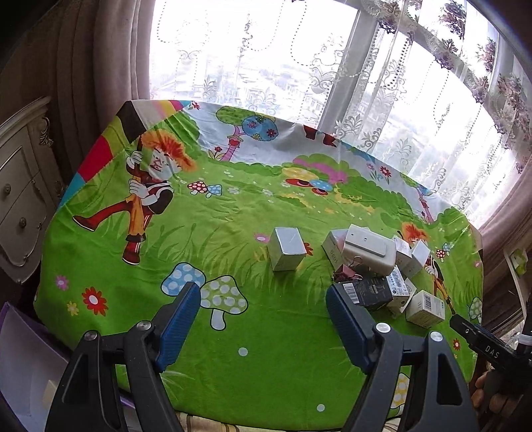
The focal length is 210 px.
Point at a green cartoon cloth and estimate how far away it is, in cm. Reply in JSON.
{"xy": [220, 176], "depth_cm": 38.0}
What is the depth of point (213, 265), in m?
0.249
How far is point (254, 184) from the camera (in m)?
0.382
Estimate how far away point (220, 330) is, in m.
0.196
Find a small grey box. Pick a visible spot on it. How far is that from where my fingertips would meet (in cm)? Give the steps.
Where the fingertips would meet: at (261, 283), depth: about 13.1 cm
Small grey box: at (287, 251), depth: about 24.0 cm
Ahead = object depth - fingertip depth = 24.0 - 13.1 = 10.9 cm
Right of the fingertips: about 3.0 cm
Down from the fingertips: about -0.9 cm
Straight-line distance = sqrt(ahead^2 + right^2 + down^2) = sqrt(10.9^2 + 3.0^2 + (-0.9)^2) = 11.3 cm
